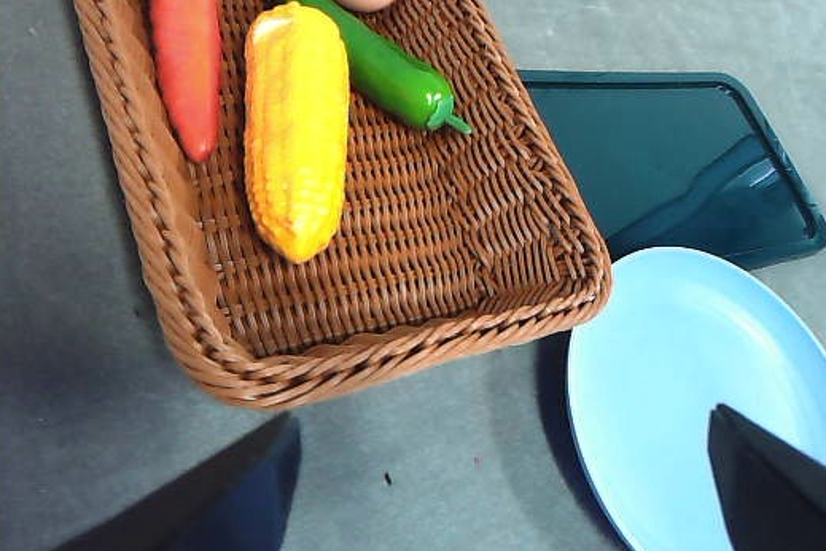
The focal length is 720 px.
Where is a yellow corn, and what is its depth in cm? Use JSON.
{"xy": [295, 53], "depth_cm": 32.7}
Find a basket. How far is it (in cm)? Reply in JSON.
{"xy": [465, 252], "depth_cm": 37.7}
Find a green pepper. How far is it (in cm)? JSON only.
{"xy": [393, 78], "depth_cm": 37.2}
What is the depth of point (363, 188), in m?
0.366
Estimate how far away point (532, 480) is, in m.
0.345
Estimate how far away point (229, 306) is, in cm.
30.6
